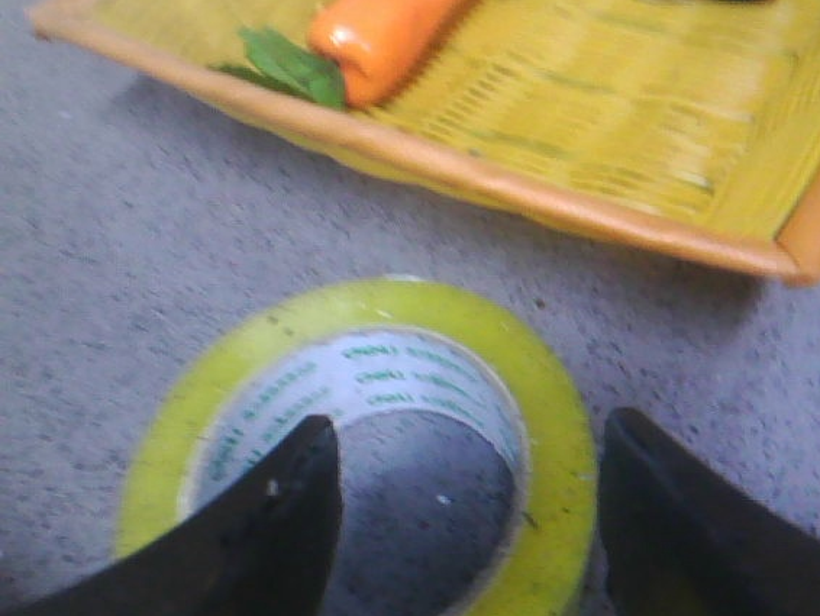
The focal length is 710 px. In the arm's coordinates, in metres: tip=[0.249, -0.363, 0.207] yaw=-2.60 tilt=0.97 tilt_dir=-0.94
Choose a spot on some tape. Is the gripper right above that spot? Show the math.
Tape: at (349, 351)
Where the gripper would land: (478, 560)
Error right in the image: about -0.035 m
Error up in the image: about 0.057 m
Image right, in the arm's axes = (cos(yaw), sin(yaw)) = (cos(-2.60), sin(-2.60)) = (-0.857, -0.516)
Image up, in the arm's axes = (-sin(yaw), cos(yaw)) = (0.516, -0.857)
Move = error right * image right + error up * image up = -0.035 * (-0.857, -0.516) + 0.057 * (0.516, -0.857) = (0.059, -0.031) m
Target = tip + move = (0.249, -0.363) + (0.059, -0.031) = (0.308, -0.394) m
Distance to move = sqrt(0.059^2 + (-0.031)^2) = 0.067 m
Lined up (within 0.02 m)? 0.067 >= 0.02, so no
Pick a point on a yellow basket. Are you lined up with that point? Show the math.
Yellow basket: at (613, 107)
Where the gripper would land: (478, 560)
Error right in the image: about 0.050 m
Error up in the image: about 0.184 m
Image right, in the arm's axes = (cos(yaw), sin(yaw)) = (cos(-2.60), sin(-2.60)) = (-0.857, -0.516)
Image up, in the arm's axes = (-sin(yaw), cos(yaw)) = (0.516, -0.857)
Move = error right * image right + error up * image up = 0.050 * (-0.857, -0.516) + 0.184 * (0.516, -0.857) = (0.052, -0.183) m
Target = tip + move = (0.249, -0.363) + (0.052, -0.183) = (0.301, -0.546) m
Distance to move = sqrt(0.052^2 + (-0.183)^2) = 0.190 m
Lined up (within 0.02 m)? 0.190 >= 0.02, so no
